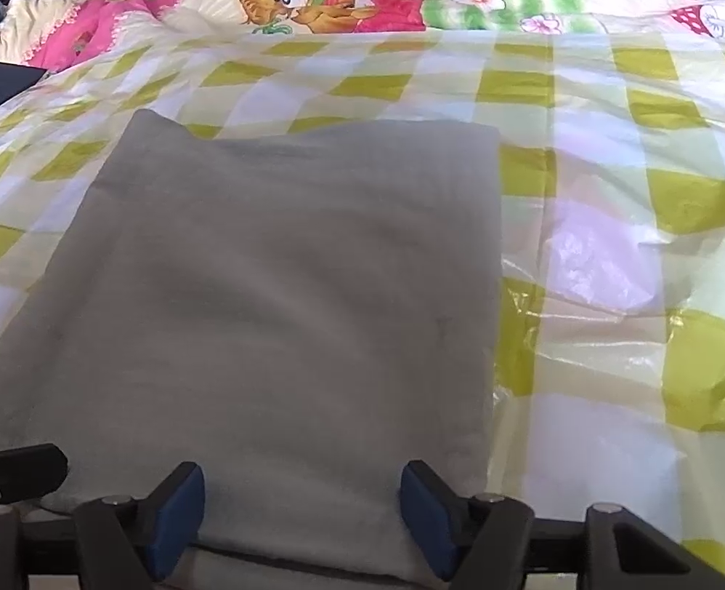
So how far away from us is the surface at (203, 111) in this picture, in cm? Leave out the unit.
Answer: 38.2
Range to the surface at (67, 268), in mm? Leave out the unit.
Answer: 196
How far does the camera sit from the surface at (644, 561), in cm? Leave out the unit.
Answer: 7.4
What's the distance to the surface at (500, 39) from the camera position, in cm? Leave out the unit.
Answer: 45.7
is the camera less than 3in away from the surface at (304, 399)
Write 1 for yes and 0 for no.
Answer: 0
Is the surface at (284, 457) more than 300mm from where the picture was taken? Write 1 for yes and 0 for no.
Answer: 0
